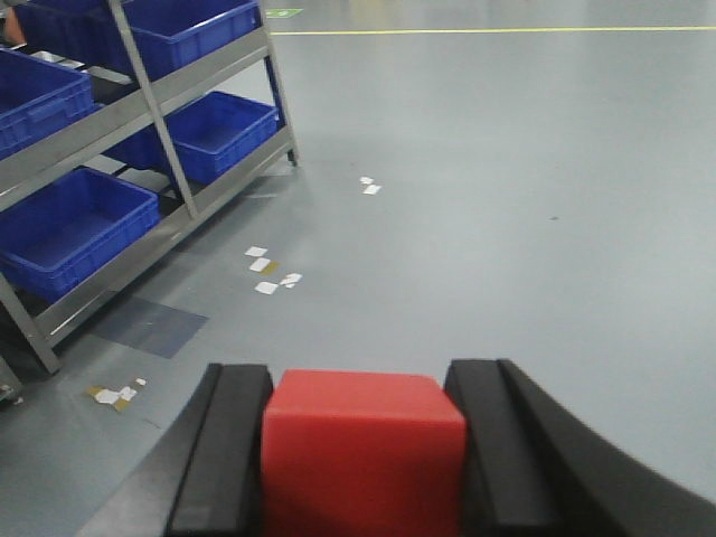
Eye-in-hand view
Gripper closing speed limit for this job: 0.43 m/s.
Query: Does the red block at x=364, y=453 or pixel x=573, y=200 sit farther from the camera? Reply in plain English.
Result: The farther one is pixel x=573, y=200.
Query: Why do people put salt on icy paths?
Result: Salt lowers the freezing point of water, which helps the ice melt.
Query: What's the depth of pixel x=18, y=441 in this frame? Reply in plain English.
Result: I'd estimate 4.5 feet.
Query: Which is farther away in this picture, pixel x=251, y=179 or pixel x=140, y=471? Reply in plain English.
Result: The more distant is pixel x=251, y=179.
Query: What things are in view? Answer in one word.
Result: Bins
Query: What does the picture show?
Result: A gripper holds a red object above a grey floor, with a metal rack of blue bins to the left and small scraps scattered about.
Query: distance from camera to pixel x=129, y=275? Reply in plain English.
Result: Roughly 5.4 feet.
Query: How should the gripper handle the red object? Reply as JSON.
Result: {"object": "red object", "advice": "Keep a steady, gentle grip and move it slowly."}
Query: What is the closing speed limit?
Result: 0.43 m/s
